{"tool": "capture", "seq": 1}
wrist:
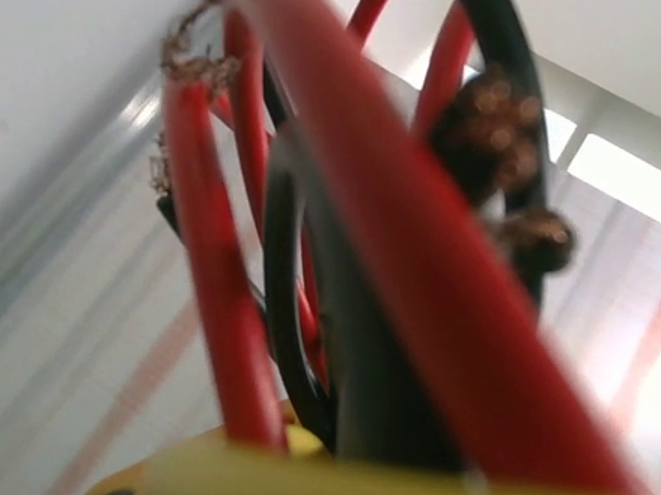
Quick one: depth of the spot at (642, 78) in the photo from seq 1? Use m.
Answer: 1.94
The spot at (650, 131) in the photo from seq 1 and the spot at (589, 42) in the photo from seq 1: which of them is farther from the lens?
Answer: spot at (650, 131) in the photo from seq 1
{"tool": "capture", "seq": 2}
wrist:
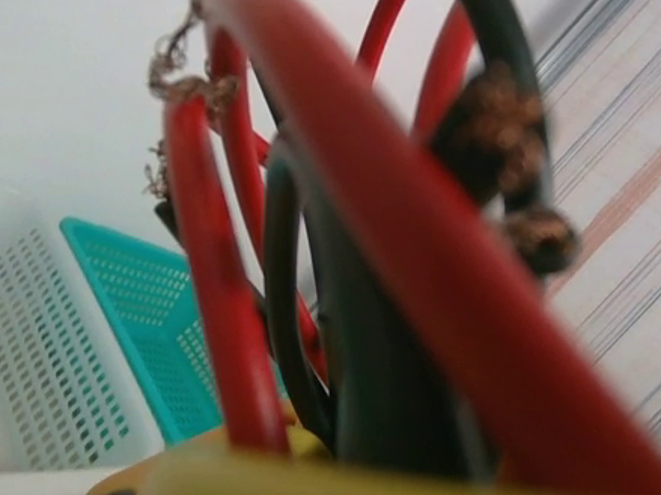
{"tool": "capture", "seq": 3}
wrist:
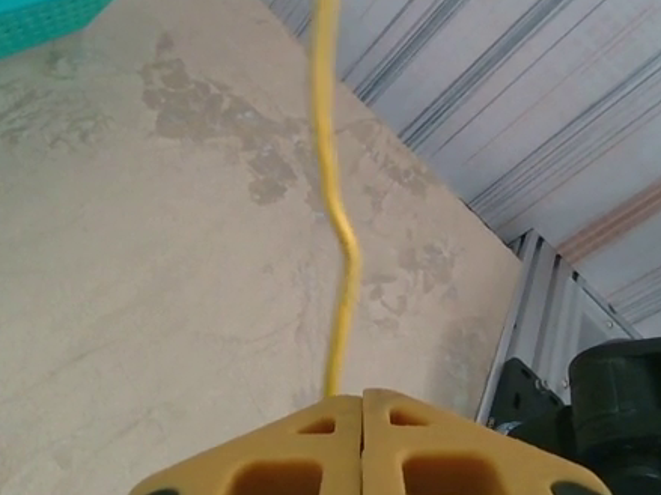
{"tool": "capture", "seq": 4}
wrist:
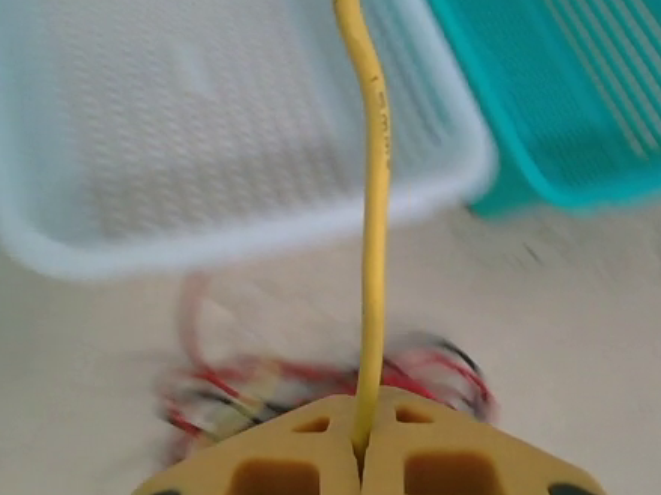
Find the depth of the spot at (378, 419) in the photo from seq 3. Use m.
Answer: 0.08
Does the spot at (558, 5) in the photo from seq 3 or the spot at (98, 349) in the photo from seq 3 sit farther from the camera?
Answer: spot at (558, 5) in the photo from seq 3
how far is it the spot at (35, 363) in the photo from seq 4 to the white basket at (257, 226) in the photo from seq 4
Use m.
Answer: 0.15
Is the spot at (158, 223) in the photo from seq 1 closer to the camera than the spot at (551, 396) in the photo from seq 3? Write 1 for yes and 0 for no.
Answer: 0
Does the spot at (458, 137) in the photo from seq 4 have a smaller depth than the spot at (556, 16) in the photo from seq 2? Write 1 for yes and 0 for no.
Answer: 1
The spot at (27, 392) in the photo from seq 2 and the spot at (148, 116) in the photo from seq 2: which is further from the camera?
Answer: spot at (148, 116) in the photo from seq 2
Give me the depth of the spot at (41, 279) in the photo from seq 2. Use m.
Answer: 0.55
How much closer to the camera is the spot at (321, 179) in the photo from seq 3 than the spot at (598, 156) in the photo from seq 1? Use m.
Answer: 1.82
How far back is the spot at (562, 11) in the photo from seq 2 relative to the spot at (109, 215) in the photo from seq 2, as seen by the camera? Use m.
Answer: 0.22
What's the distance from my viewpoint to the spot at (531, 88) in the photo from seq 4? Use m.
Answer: 0.53
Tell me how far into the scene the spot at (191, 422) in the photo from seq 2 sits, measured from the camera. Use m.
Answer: 0.69
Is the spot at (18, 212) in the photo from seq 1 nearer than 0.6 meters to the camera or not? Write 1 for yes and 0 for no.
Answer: 0
